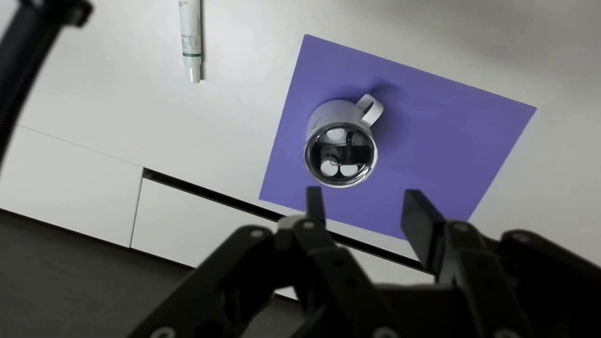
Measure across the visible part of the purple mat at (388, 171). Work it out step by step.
Real span ≈ 25.7 cm
Endpoints: (370, 230), (420, 71)
Span in pixels = √((420 − 370)² + (230 − 71)²) = 167 px
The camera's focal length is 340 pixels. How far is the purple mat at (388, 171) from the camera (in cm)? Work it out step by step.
Distance from the camera = focal length × real span / span in pixels = 340 × 25.7 / 167 = 52.3 cm
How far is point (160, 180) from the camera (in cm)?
55.8
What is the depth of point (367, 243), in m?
0.580
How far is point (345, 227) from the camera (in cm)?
56.8
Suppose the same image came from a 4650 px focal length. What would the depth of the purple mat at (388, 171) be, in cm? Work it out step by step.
Distance from the camera = focal length × real span / span in pixels = 4650 × 25.7 / 167 = 715.6 cm
